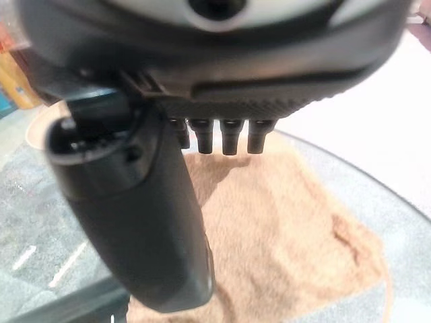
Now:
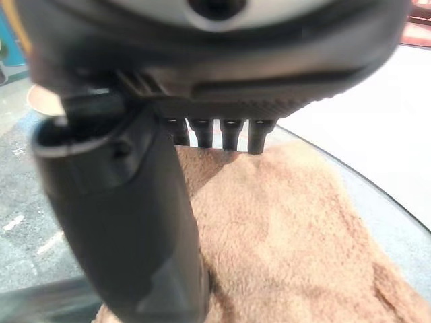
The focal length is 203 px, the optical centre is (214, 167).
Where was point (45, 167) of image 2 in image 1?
on the gripper
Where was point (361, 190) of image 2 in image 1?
[321, 163]
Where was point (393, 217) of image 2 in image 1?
[347, 179]
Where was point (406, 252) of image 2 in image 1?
[357, 204]
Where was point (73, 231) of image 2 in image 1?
on the gripper
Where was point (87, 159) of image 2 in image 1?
on the gripper
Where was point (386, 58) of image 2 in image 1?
on the gripper
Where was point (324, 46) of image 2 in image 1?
on the gripper
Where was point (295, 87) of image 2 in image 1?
on the gripper
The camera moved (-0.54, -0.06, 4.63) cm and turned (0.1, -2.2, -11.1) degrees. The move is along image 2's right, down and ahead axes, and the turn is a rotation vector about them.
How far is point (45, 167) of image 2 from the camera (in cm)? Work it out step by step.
Match in image 1: it moves with the camera, so can't triangulate
Depth ≈ 4.5 cm
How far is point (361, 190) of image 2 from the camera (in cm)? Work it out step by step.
Match in image 1: (321, 163)
Lens distortion: small
Without the rotation = (321, 163) rotated by (-0.1, 2.2, 11.1) degrees = (330, 185)
Shift in x = 330 − 361 = -31 px
Pixels from centre = 330 − 214 = 116 px
Depth = (focal length × move right − pixels from centre × move ahead) / shift = (203 × (-0.54) − 116 × 4.63) / (-31) = (-109.62 − 537.08) / (-31) = -646.7 / (-31) = 20.9 cm
